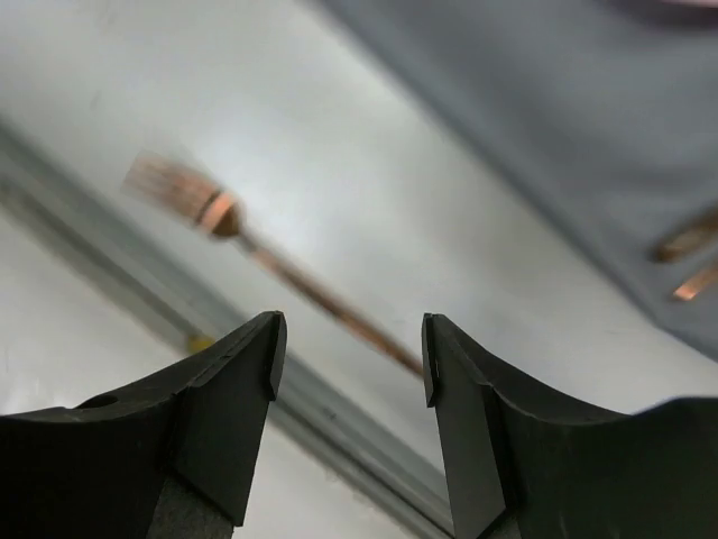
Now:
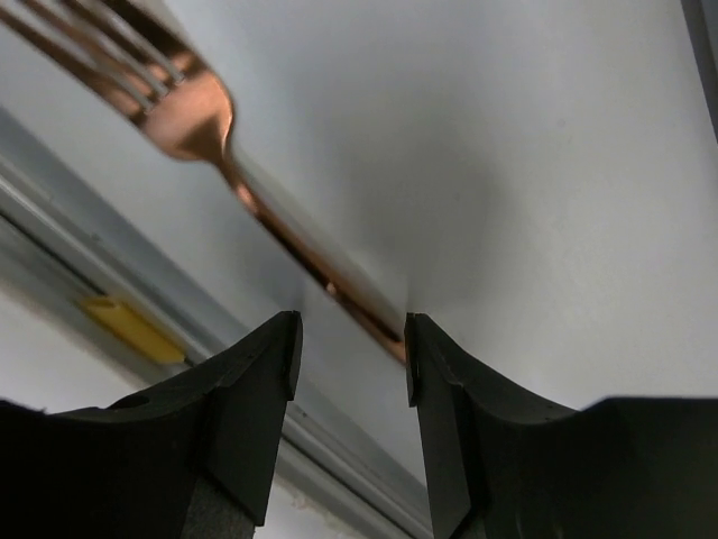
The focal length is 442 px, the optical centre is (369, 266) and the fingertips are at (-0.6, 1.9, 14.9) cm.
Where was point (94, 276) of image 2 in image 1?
[195, 323]
